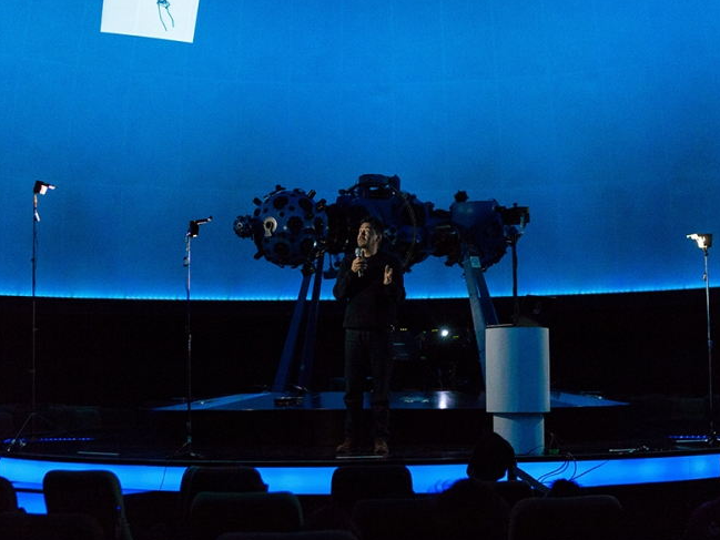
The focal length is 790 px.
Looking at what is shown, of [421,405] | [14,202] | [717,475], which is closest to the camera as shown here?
[717,475]

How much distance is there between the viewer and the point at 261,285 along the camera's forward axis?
1604 centimetres

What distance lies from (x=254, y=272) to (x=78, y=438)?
6.98 m

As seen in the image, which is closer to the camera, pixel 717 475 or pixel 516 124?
pixel 717 475

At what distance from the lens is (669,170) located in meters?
14.5

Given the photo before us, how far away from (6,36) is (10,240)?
3.63m

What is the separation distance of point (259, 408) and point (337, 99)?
8.72 m

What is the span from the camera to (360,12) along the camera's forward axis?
14.8m

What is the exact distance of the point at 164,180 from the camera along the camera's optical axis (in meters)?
15.3

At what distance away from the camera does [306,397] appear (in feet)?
31.0

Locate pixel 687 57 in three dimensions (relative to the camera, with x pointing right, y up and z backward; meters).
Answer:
(5.76, 3.75, -13.79)

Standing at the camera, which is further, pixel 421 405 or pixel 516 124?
pixel 516 124

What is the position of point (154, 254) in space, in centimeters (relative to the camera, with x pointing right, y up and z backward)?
(-400, 30, -1561)

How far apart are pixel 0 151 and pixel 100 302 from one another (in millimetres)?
3227

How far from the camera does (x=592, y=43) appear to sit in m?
14.2

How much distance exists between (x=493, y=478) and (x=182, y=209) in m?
12.0

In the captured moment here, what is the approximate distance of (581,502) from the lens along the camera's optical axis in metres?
3.21

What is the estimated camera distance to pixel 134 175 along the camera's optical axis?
15.2 m

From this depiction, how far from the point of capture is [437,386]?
15204 mm

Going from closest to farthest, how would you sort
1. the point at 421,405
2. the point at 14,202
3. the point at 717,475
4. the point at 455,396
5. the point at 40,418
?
1. the point at 717,475
2. the point at 421,405
3. the point at 455,396
4. the point at 40,418
5. the point at 14,202

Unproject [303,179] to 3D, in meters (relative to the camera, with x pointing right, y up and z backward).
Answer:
(-1.10, 1.77, -15.52)

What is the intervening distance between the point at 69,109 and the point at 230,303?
4.62 metres

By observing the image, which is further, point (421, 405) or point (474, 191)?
point (474, 191)
